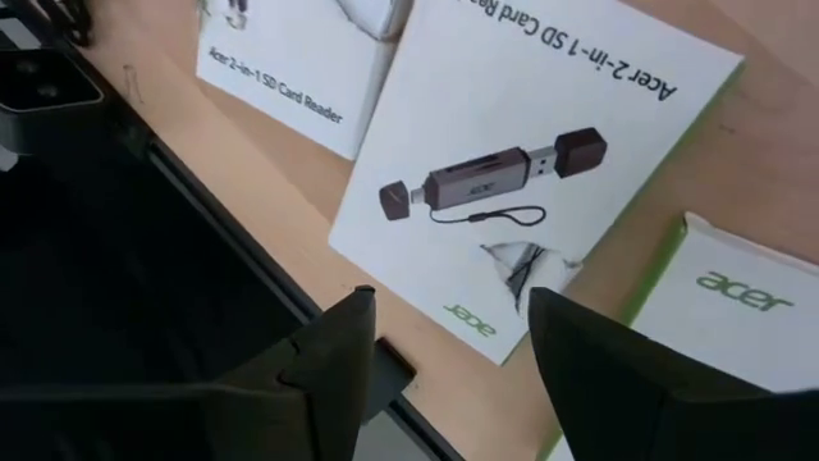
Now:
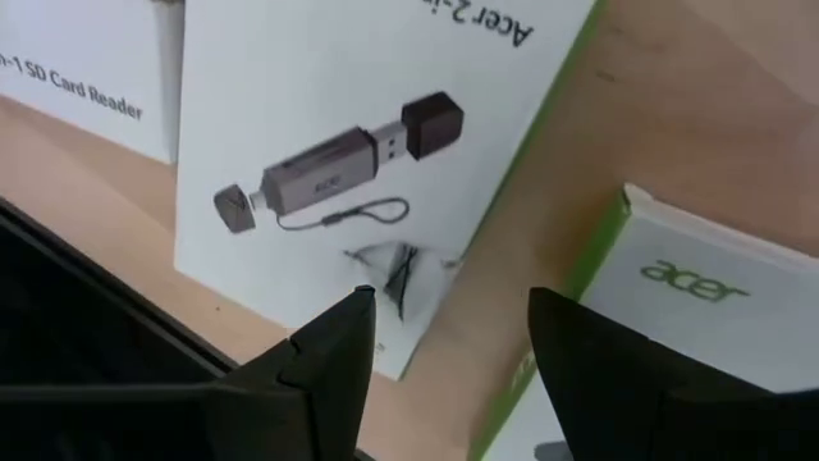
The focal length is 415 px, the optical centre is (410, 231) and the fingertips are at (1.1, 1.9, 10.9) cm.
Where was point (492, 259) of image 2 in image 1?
[610, 264]
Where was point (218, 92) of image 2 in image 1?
[408, 110]
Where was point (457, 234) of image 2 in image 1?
[583, 240]
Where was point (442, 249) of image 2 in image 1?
[566, 251]
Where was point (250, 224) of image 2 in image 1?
[405, 214]
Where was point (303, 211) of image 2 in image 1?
[454, 209]
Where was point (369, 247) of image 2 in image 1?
[502, 244]
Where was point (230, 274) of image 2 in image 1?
[373, 254]
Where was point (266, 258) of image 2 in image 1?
[411, 243]
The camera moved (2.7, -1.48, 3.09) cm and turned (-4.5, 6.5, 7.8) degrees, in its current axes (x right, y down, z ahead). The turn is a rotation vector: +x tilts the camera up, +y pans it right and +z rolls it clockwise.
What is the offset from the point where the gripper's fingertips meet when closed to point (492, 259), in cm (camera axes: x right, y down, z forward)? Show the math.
Match in image 1: (610, 264)
Lens distortion: small
Corrected for the turn = (610, 264) rotated by (4.5, -6.5, -7.8) degrees = (555, 208)
Parallax in x = 555 - 492 = 63 px
Pixels from centre = 555 - 410 = 145 px
Depth = (focal length × move right - pixels from centre × move ahead) / parallax = (415 × 2.7 - 145 × 3.09) / 63 = (1120.5 - 448.05) / 63 = 672.45 / 63 = 10.7 cm
Right of the camera = (x - centre x) × depth / focal length = (492 - 410) × 10.7 / 415 = 2.1 cm
Down from the camera = (y - centre y) × depth / focal length = (259 - 231) × 10.7 / 415 = 0.7 cm
Offset = (right, down, depth) - fingertips = (2.1, 0.7, 10.7) - (1.1, 1.9, 10.9) = (1.0, -1.2, -0.2) cm
Between the fingers? maybe
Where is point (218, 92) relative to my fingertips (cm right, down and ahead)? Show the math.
Match in image 1: (408, 110)
Lens distortion: small
Corrected for the turn = (408, 110) rotated by (4.5, -6.5, -7.8) degrees = (341, 77)
Parallax in x = 341 - 218 = 123 px
Pixels from centre = 341 - 410 = -69 px
Depth = (focal length × move right - pixels from centre × move ahead) / parallax = (415 × 2.7 - (-69) × 3.09) / 123 = (1120.5 - (-213.21)) / 123 = 1333.71 / 123 = 10.8 cm
Right of the camera = (x - centre x) × depth / focal length = (218 - 410) × 10.8 / 415 = -5.0 cm
Down from the camera = (y - centre y) × depth / focal length = (92 - 231) × 10.8 / 415 = -3.6 cm
Offset = (right, down, depth) - fingertips = (-5.0, -3.6, 10.8) - (1.1, 1.9, 10.9) = (-6.1, -5.5, -0.1) cm
Between the fingers? no
